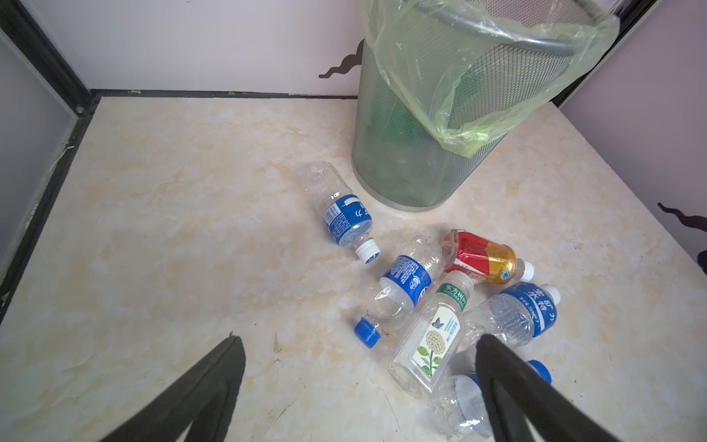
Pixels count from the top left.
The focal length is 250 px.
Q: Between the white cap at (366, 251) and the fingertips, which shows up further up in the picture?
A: the white cap at (366, 251)
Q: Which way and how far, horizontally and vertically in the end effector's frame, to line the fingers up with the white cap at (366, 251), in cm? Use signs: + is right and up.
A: [1.6, -11.2]
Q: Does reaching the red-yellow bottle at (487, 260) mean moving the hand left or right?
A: right
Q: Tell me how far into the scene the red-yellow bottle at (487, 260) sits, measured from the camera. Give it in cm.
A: 35.4
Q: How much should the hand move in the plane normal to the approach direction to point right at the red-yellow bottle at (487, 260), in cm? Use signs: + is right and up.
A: [18.9, -13.0]
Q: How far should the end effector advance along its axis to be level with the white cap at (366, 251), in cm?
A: 22.1
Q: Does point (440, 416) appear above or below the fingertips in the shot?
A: below
